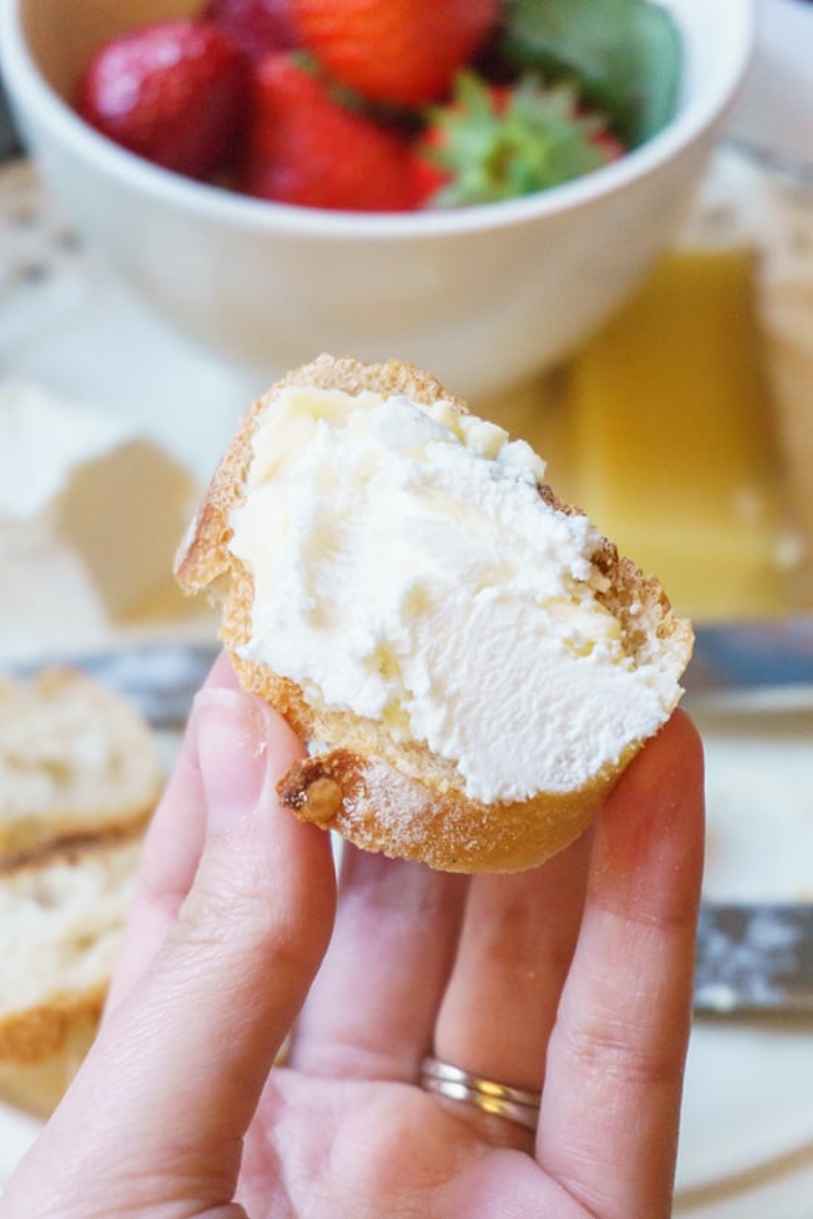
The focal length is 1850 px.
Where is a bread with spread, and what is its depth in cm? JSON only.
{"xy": [429, 618], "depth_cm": 24.4}
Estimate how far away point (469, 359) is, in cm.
37.6
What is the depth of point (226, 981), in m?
0.243
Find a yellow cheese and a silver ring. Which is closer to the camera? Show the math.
Yellow cheese: pixel (685, 436), depth ≈ 39.6 cm
Silver ring: pixel (481, 1092), depth ≈ 29.8 cm
Comparison: 29.8 < 39.6
Answer: silver ring
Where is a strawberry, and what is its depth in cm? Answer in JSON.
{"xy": [510, 141], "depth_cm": 35.7}
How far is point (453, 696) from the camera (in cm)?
24.4
